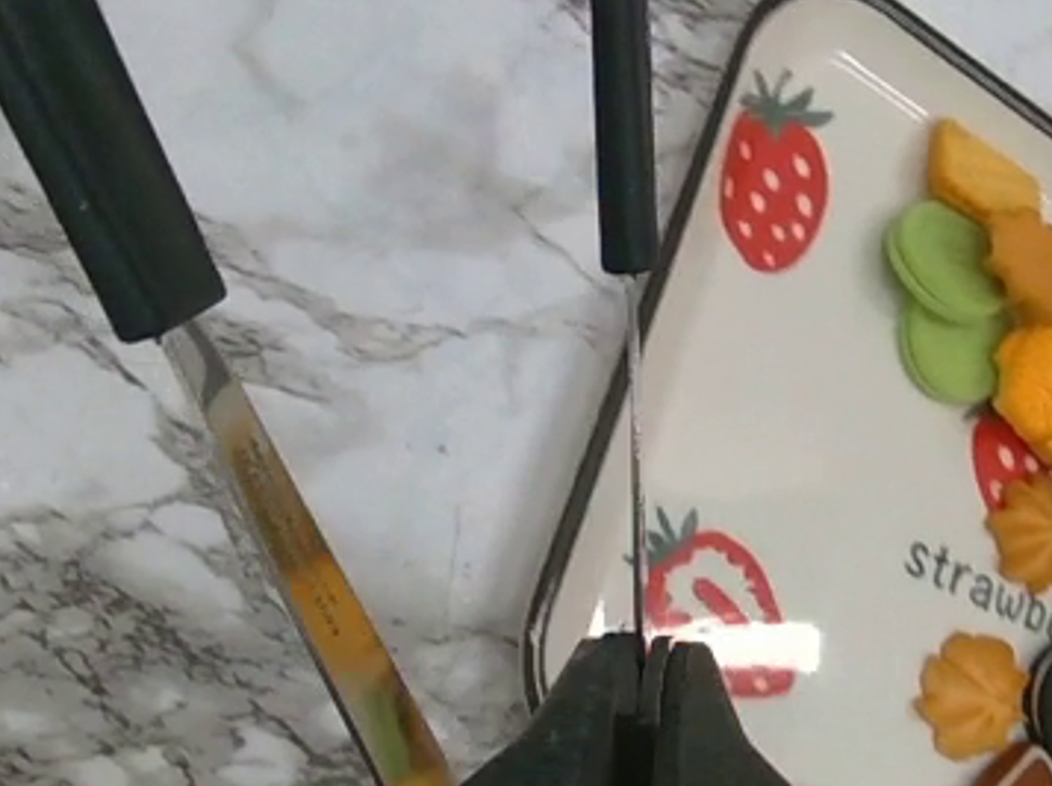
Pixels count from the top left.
[request] If the robot kept only the left half of the image, would the orange flower cookie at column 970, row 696 still be visible?
[a] yes
[b] no
[reply] b
[request] Would nudging the camera leftward bring the orange flower cookie closer to the middle of the view?
[a] yes
[b] no
[reply] b
